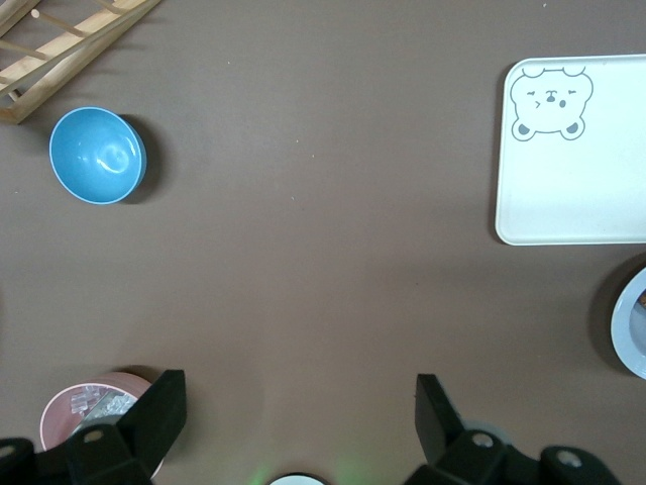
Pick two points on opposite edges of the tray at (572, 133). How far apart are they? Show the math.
Real size ≈ 26.9 cm
Edge pixels: (570, 58), (570, 244)
Size in pixels = 244 − 58 = 186 px
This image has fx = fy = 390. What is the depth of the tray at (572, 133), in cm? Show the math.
Depth = focal length × real size / size in pixels = 390 × 26.9 / 186 = 56.4 cm
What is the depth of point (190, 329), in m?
0.658
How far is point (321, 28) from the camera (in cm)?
55.4
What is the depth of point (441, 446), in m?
0.116
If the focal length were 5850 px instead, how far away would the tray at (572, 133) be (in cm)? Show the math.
Depth = focal length × real size / size in pixels = 5850 × 26.9 / 186 = 846.0 cm
